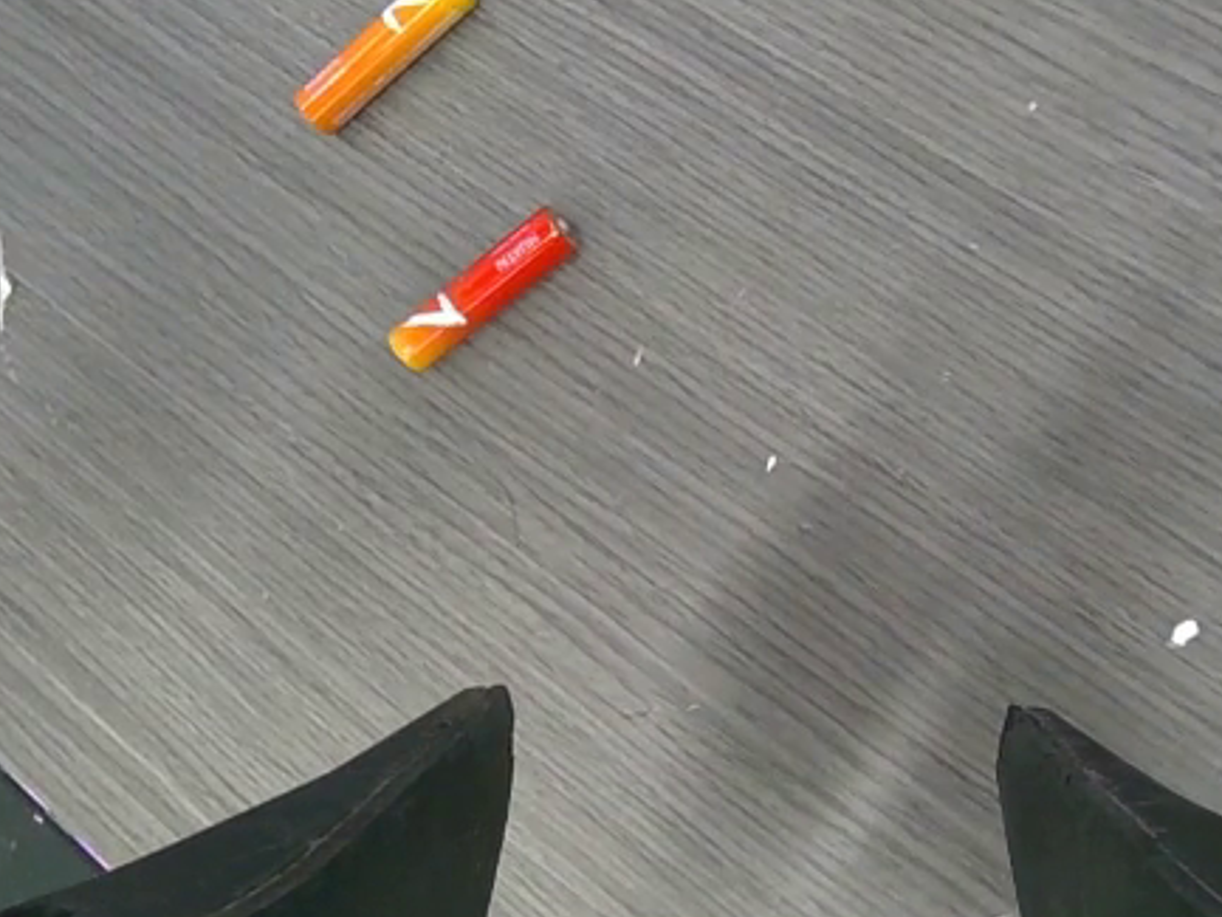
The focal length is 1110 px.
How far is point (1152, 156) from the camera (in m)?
0.188
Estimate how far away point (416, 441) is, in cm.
23.2
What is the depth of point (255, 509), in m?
0.244
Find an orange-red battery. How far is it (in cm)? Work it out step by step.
Position in the image: (537, 246)
Edges: (398, 357), (566, 223)
Size in pixels = sqrt((566 - 398)^2 + (357 - 223)^2) = 215 px
Physical size: about 4.4 cm
Depth = focal length * physical size / size in pixels = 1110 * 4.4 / 215 = 22.7 cm
